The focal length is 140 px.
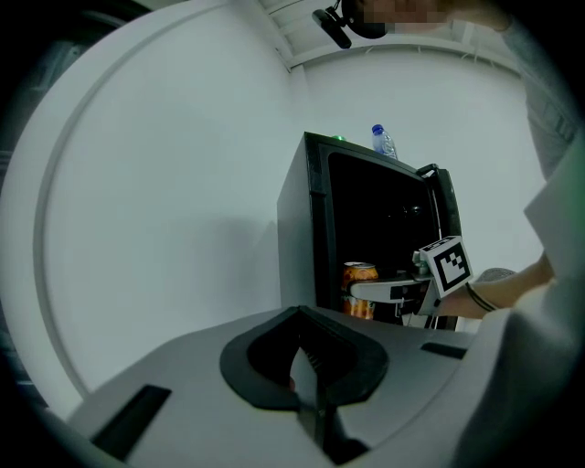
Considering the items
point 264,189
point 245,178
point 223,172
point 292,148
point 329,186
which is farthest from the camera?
point 292,148

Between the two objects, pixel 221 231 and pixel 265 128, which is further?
pixel 265 128

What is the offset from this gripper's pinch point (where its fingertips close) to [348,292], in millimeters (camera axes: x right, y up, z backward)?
(76, -35, -83)

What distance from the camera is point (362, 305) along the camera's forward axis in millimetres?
191

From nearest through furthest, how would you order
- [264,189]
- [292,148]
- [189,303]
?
[189,303], [264,189], [292,148]

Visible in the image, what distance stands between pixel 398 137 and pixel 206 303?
4.019ft

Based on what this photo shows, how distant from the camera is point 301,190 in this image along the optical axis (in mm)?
209

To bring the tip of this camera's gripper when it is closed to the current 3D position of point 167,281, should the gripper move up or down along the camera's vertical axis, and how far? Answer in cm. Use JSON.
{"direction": "down", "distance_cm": 6.1}

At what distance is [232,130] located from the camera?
0.427m

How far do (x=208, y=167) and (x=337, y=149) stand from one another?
37.9 centimetres

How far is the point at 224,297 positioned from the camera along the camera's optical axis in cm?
38.6

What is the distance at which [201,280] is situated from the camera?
0.343m

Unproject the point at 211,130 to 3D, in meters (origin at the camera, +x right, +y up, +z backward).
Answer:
(-0.276, 0.354, -0.359)

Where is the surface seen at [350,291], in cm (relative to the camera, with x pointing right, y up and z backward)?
(8.5, -8.3, -18.8)

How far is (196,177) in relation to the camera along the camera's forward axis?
33.7 cm

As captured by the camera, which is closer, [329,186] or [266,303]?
[329,186]

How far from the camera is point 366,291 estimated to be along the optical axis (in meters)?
0.175

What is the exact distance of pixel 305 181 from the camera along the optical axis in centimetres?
18.8

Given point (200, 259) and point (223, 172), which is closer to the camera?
point (200, 259)

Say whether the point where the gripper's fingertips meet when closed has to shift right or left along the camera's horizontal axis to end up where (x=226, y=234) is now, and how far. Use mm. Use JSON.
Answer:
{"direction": "left", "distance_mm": 217}

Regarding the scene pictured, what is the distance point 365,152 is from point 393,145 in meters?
0.233

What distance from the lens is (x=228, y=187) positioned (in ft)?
1.369

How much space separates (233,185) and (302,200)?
0.335m

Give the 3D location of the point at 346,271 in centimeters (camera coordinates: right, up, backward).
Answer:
(8.8, -6.0, -21.6)

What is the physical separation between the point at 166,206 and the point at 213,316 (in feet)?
1.134

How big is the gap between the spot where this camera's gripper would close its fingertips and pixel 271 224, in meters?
0.488

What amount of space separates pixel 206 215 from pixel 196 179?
109 millimetres
